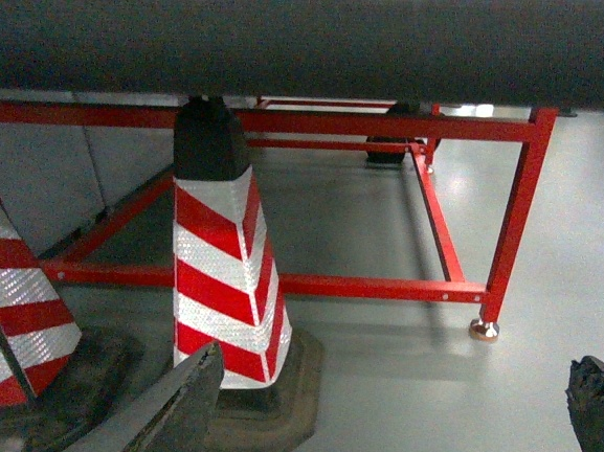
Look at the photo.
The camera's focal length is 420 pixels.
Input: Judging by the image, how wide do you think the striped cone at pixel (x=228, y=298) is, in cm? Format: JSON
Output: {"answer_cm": 18.3}
